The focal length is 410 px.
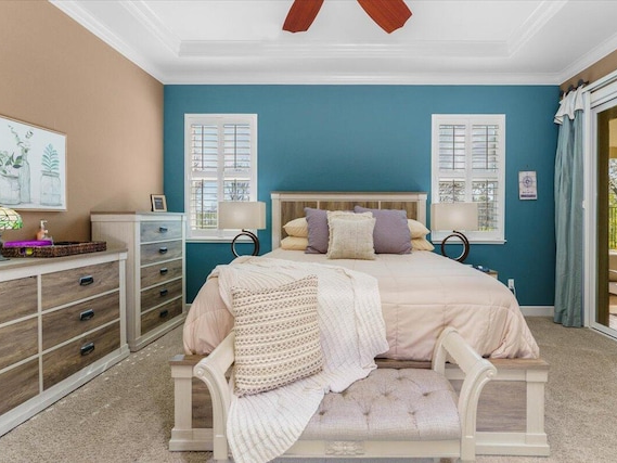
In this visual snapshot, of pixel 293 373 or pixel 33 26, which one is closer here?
pixel 293 373

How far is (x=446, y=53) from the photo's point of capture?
4130mm

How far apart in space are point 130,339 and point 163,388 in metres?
0.90

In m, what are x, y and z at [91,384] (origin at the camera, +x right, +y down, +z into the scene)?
(-1.44, 1.01, 2.67)

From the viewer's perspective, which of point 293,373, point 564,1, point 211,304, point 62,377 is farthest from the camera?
point 564,1

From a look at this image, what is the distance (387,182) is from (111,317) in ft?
10.3

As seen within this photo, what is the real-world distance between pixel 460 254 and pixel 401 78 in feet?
6.90

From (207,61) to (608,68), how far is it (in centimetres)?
390

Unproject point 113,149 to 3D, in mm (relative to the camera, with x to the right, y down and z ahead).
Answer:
(-1803, -762, 3737)

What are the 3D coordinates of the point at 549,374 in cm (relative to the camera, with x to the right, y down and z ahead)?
(169, 100, 288)

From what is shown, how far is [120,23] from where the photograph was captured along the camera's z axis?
3.42 m

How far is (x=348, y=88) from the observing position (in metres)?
4.67

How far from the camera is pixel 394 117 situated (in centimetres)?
468

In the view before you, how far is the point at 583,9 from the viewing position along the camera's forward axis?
3.17m

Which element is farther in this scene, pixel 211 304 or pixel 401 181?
pixel 401 181

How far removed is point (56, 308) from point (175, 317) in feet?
5.90

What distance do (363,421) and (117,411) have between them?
1544 mm

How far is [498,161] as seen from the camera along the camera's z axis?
4.68m

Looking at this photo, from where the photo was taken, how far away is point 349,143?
470 cm

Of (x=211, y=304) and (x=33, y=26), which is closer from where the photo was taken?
(x=211, y=304)

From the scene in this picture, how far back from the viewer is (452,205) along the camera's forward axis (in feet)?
13.6

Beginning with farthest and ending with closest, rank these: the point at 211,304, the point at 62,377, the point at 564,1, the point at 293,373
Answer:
the point at 564,1 → the point at 62,377 → the point at 211,304 → the point at 293,373

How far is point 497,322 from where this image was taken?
79.9 inches
